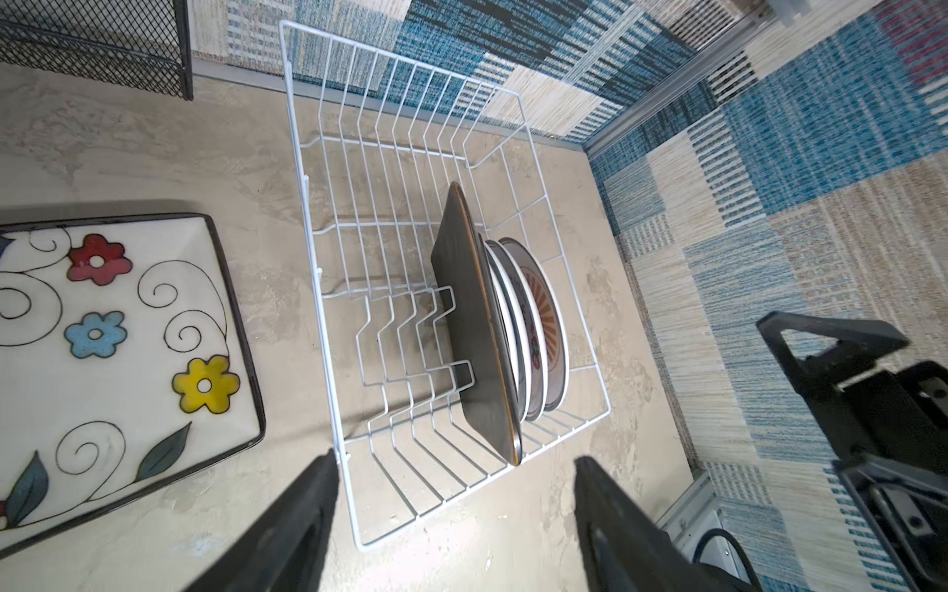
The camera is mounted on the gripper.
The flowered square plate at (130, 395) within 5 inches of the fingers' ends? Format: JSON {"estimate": false}
